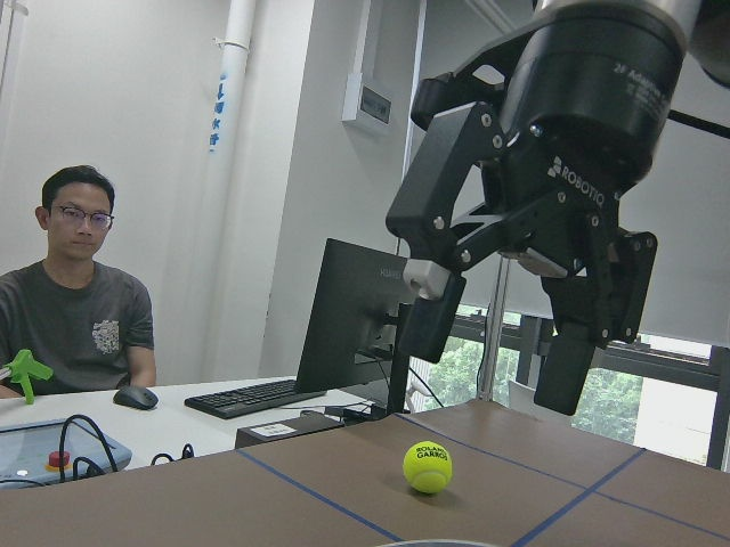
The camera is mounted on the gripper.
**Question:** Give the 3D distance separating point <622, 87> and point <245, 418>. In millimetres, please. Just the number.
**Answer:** 1212

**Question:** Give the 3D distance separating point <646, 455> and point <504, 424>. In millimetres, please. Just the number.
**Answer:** 287

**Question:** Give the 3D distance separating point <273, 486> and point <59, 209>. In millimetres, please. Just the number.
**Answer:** 1145

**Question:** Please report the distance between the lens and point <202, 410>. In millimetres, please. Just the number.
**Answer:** 1290

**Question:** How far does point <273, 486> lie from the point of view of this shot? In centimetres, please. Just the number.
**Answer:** 68

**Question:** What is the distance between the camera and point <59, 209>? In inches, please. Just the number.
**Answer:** 57

